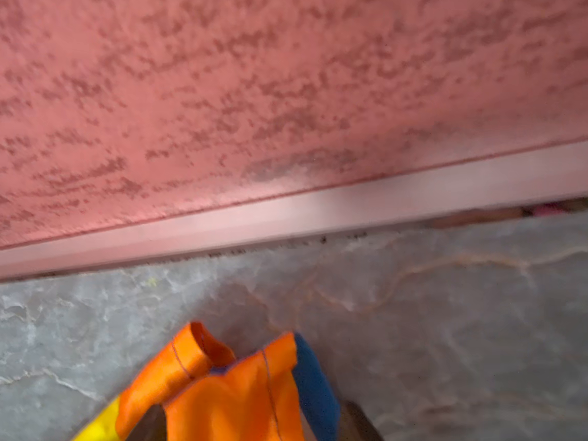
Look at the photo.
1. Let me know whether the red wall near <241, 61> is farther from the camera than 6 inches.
No
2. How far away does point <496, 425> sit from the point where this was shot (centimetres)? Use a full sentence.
The distance between the lens and point <496, 425> is 11.2 centimetres.
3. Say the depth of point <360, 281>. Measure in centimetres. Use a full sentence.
Point <360, 281> appears at a camera distance of 13.7 centimetres.
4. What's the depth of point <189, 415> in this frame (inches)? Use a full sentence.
The estimated depth of point <189, 415> from the camera is 4.3 inches.
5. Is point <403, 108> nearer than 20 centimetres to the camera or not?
Yes
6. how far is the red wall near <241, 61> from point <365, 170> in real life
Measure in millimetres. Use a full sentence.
The straight-line distance between point <365, 170> and the red wall near <241, 61> is 77 millimetres.
